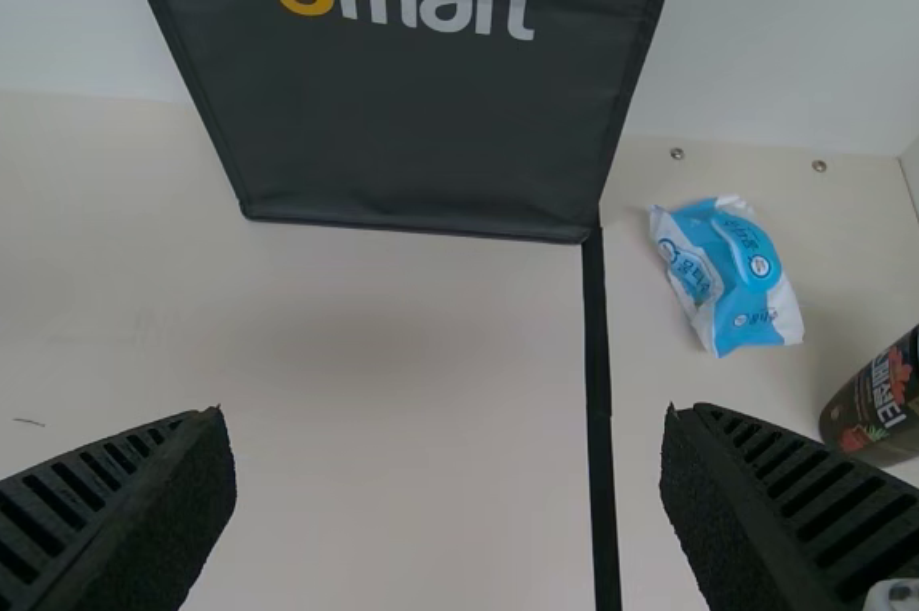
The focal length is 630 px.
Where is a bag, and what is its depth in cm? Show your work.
Location: (425, 115)
Edge pixels: (205, 121), (622, 121)
Apparent size = 622 − 205 = 417 px
Real size ≈ 29.1 cm
Depth = focal length × real size ÷ apparent size = 630 × 29.1 ÷ 417 = 44.0 cm
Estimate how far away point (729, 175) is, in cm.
58.6
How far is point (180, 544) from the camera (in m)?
0.093
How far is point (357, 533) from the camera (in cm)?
42.2
